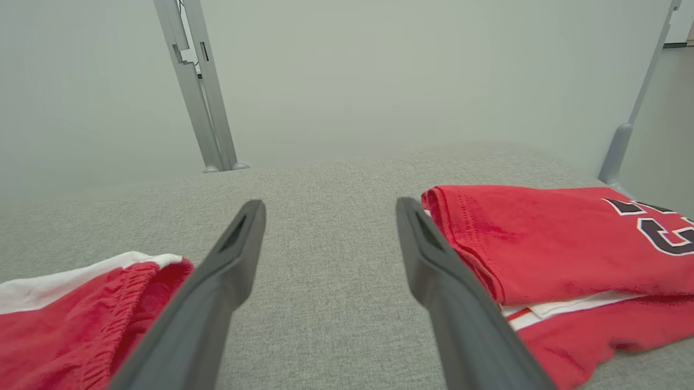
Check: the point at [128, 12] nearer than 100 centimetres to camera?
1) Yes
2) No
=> 1
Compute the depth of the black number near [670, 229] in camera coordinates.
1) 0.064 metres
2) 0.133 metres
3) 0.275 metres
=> 3
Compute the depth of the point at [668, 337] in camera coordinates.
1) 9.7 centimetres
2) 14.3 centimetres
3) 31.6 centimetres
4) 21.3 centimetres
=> 4
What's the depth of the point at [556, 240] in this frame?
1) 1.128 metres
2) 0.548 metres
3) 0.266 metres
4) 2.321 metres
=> 3
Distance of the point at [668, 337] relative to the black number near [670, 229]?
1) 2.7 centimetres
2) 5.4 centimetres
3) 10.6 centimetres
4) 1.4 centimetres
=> 3
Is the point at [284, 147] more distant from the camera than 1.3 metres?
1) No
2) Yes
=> 1
